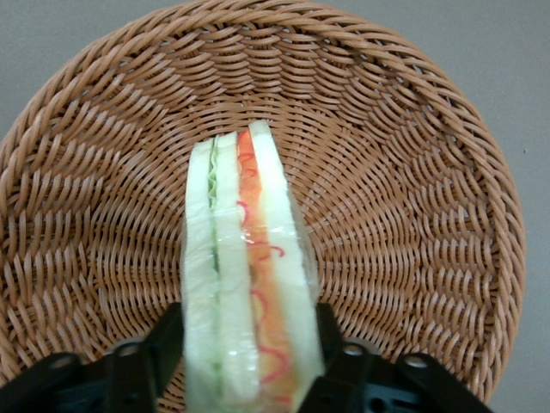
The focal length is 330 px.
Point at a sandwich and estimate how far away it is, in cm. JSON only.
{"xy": [247, 285], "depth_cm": 12.3}
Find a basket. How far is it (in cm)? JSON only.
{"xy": [404, 164], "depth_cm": 21.3}
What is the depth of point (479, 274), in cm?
19.2
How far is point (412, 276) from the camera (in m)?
0.22
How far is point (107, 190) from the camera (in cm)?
21.4
